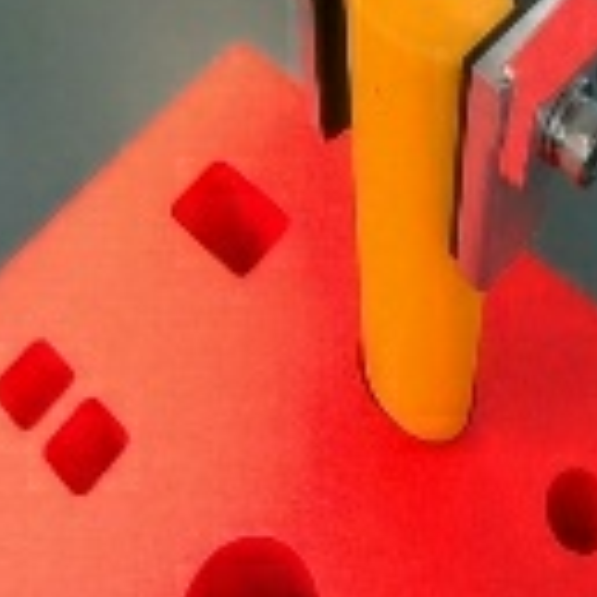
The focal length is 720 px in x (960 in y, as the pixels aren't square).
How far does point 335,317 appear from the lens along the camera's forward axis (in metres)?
0.22

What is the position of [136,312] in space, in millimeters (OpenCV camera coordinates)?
(-49, 3, 227)

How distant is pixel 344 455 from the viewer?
19.8 cm

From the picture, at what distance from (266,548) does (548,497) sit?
3.04 inches

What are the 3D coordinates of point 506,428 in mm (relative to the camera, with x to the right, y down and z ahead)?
(58, 27, 195)

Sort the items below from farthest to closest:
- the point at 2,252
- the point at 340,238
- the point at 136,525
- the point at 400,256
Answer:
the point at 2,252 → the point at 340,238 → the point at 136,525 → the point at 400,256

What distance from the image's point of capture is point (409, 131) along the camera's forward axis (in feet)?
0.42

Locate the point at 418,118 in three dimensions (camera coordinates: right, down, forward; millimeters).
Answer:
(21, -24, 125)

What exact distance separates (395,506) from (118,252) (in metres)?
0.11

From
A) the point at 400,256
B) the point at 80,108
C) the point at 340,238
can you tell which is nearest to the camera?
the point at 400,256

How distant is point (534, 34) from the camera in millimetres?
108

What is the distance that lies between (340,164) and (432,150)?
118 millimetres

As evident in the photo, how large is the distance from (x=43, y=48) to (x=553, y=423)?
28.7 centimetres

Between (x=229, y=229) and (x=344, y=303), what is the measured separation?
0.215 feet

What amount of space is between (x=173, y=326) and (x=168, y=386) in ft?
0.05

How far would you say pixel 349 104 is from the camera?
0.502ft

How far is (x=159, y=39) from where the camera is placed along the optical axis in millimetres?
364

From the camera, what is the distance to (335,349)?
213 mm

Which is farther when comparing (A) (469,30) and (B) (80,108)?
(B) (80,108)

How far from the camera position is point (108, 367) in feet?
0.72

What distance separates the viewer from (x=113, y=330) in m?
0.23

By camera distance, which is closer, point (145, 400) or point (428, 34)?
point (428, 34)
